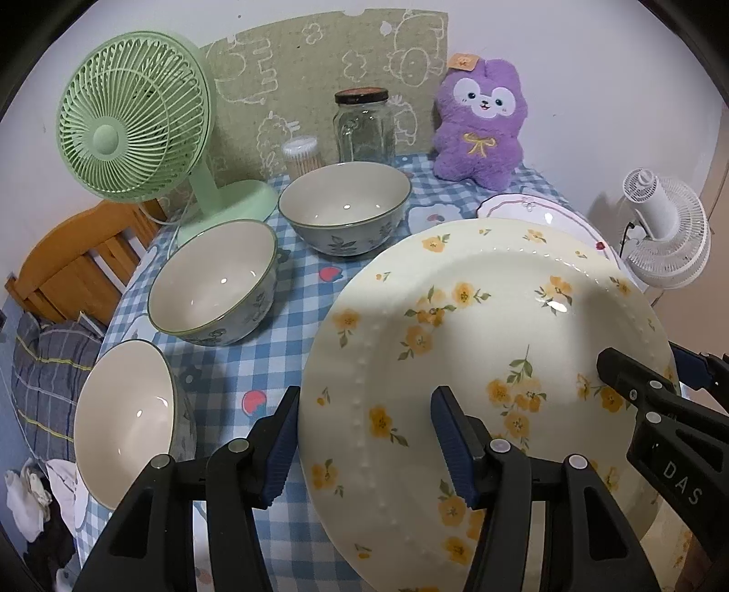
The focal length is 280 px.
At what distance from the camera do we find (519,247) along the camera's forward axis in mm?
135

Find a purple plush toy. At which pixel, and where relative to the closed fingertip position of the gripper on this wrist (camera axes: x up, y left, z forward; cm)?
(479, 132), offset (28.5, -15.0, 16.4)

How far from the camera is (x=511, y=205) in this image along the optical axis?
28.4 centimetres

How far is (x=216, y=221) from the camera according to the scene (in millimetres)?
329

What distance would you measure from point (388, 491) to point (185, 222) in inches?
17.26

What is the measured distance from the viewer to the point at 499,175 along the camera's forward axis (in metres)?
0.33

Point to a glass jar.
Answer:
(365,123)

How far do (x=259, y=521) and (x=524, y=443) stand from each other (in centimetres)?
17.4

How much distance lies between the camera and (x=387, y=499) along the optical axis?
0.292 feet

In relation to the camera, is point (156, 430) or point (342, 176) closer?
point (156, 430)

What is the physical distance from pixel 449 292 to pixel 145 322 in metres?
0.33

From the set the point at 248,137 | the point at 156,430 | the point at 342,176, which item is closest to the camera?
the point at 156,430

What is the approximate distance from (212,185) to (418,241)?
33.5 cm

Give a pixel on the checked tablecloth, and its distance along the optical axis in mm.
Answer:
(274,355), 224 mm

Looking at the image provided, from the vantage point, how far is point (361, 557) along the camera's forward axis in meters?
0.07

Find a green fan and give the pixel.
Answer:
[132,119]

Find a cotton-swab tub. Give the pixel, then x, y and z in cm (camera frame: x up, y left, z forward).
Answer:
(301,155), at (22.7, 9.2, 33.5)

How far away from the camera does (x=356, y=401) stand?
10.6 centimetres

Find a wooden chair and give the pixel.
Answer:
(69, 260)

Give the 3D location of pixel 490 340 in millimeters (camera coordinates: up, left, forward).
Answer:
(-11, -64, 136)

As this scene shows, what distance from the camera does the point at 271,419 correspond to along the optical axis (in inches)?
3.56

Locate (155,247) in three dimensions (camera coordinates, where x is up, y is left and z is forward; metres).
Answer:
(0.117, 0.350, 0.353)

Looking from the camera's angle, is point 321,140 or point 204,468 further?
point 321,140
